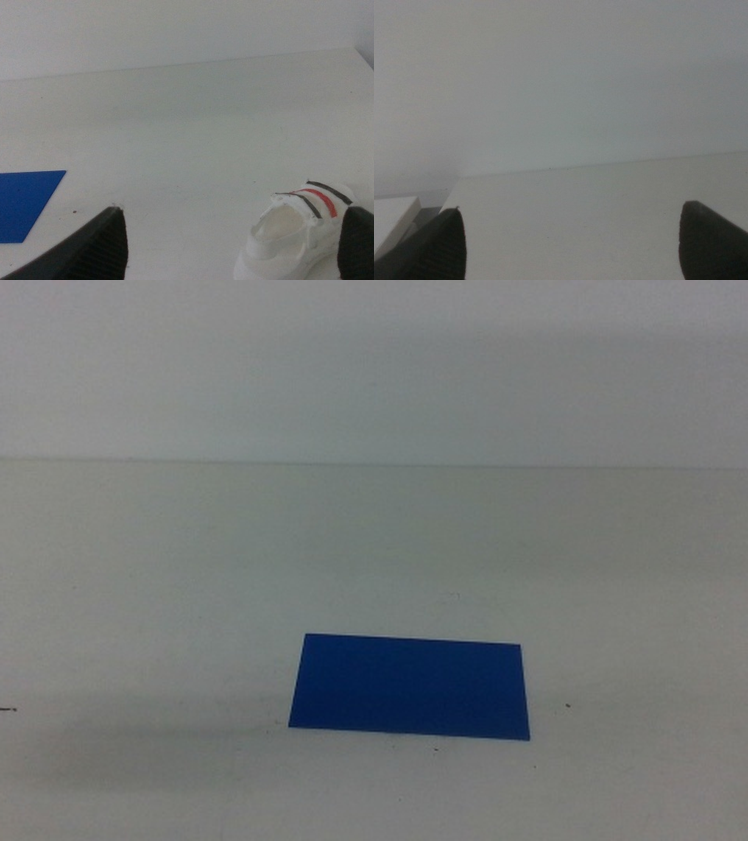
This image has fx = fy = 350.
> The smooth white shoe at (296, 228): left or right of the hand? Tell me briefly.
From what I can see, right.
> How far ahead along the tool axis is the smooth white shoe at (296, 228) from the TCP? No need to be exact. Tell me briefly.
4 inches more.
